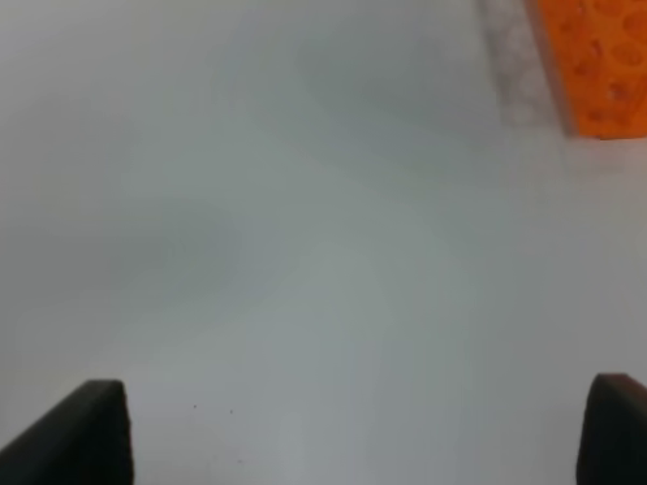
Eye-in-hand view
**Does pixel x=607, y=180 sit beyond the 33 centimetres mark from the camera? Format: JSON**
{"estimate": true}

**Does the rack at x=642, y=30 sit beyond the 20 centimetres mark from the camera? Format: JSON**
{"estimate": true}

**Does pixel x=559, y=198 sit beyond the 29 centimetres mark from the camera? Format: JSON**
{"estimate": true}

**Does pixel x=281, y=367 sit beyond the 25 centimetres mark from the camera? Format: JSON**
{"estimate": true}

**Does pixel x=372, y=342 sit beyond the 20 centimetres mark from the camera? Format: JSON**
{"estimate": true}

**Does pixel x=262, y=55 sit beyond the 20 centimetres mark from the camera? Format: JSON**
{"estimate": true}

